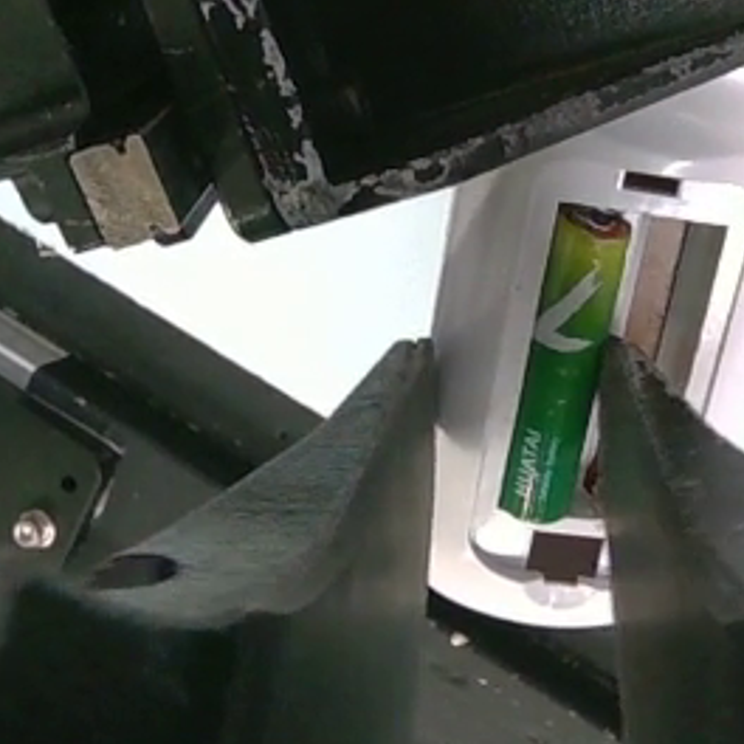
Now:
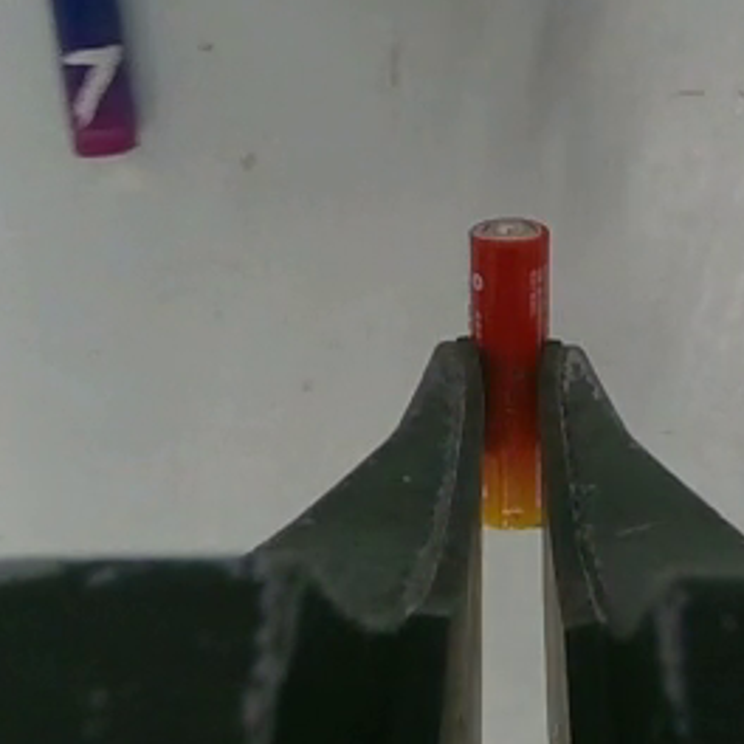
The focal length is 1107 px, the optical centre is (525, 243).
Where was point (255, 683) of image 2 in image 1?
on the gripper
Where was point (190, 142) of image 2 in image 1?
out of view
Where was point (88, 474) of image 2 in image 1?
out of view
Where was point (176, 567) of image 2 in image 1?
on the gripper
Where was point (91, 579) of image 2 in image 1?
on the gripper
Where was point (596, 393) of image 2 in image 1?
on the gripper
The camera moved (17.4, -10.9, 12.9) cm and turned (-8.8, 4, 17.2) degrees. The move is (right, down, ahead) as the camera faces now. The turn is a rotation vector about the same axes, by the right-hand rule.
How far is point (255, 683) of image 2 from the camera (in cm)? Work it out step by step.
In image 1: it moves with the camera, so can't triangulate
Depth ≈ 3.2 cm
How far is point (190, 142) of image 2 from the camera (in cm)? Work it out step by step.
In image 1: out of view, so can't triangulate
Depth ≈ 17.8 cm
